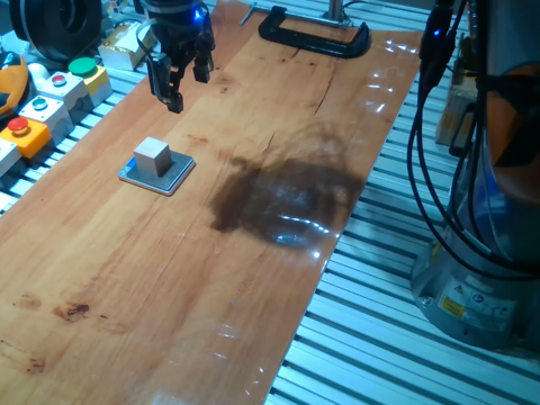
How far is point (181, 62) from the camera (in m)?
0.763
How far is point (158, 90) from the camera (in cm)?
76.5
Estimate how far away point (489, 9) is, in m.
0.489
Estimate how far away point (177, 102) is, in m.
0.798
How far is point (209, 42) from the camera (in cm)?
82.5
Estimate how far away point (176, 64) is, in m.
0.762
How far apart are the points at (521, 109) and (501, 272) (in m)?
0.265
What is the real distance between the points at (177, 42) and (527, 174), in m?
0.482
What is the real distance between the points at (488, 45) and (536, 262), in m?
0.303
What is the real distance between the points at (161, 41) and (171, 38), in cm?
1.9
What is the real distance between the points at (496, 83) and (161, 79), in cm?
44.6
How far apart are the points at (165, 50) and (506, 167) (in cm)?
48.0
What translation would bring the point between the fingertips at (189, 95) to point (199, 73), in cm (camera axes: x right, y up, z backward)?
1.5, 3.9, -1.6
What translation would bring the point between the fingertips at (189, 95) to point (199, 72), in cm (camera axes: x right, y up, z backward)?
1.5, 4.0, -1.4
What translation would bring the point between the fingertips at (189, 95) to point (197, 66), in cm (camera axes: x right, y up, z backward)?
1.2, 4.8, -0.7
